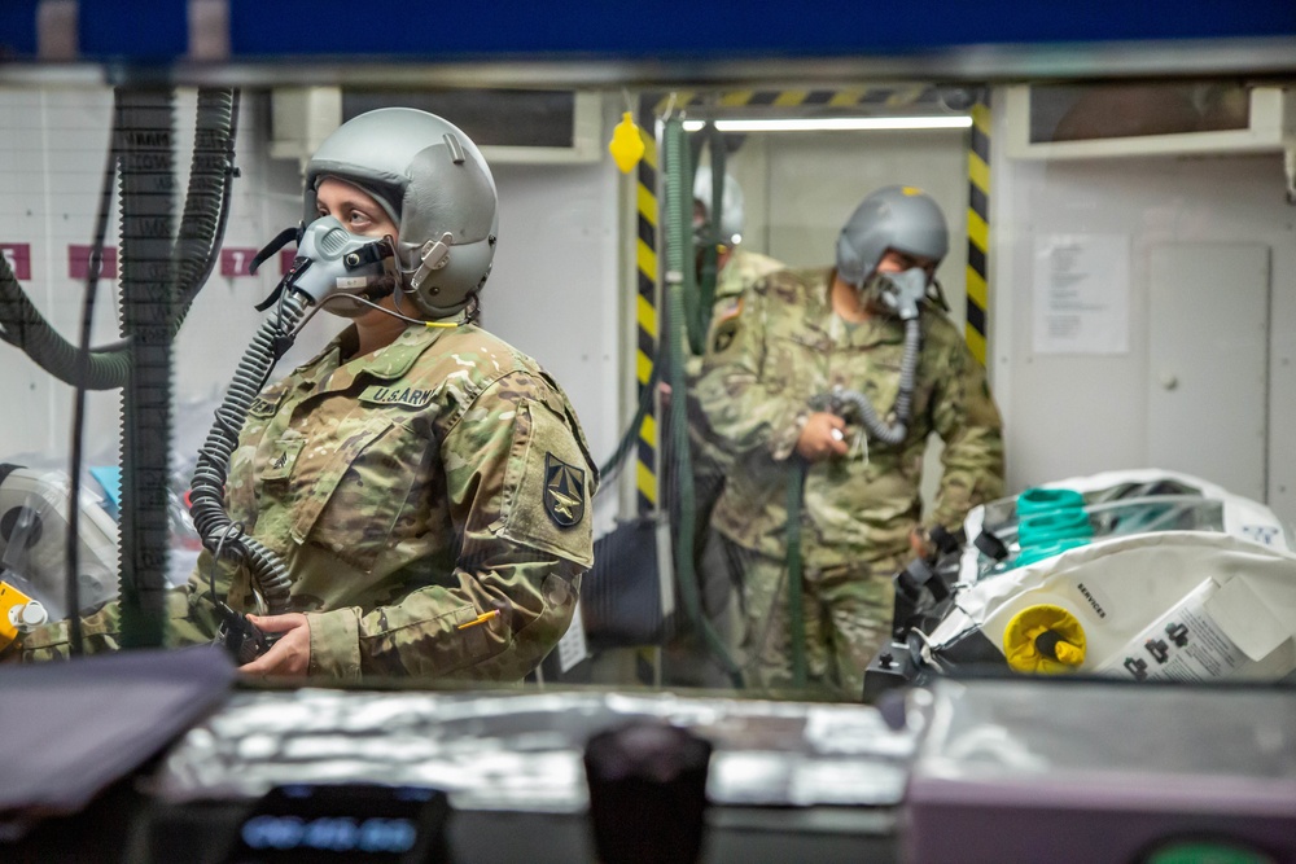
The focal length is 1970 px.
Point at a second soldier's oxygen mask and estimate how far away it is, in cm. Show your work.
Location: (341, 266)
Edges: (297, 255), (394, 281)
Size in the image = √((394 − 297)² + (281 − 255)²) = 100 px
True size ≈ 14.2 cm
Distance from the camera = focal length × true size / size in the image = 1970 × 14.2 / 100 = 279.7 cm
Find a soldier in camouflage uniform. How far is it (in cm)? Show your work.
Location: (403, 455)
Edges: (376, 672), (442, 121)
Size in the image = √((442 − 376)² + (672 − 121)²) = 555 px
True size ≈ 78.7 cm
Distance from the camera = focal length × true size / size in the image = 1970 × 78.7 / 555 = 279.3 cm
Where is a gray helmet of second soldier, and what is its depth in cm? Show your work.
Location: (419, 198)
Edges: (359, 115), (481, 286)
Size in the image = √((481 − 359)² + (286 − 115)²) = 210 px
True size ≈ 30.0 cm
Distance from the camera = focal length × true size / size in the image = 1970 × 30.0 / 210 = 281.4 cm
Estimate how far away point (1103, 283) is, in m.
3.995
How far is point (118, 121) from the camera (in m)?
2.787
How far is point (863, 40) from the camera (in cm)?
241.3
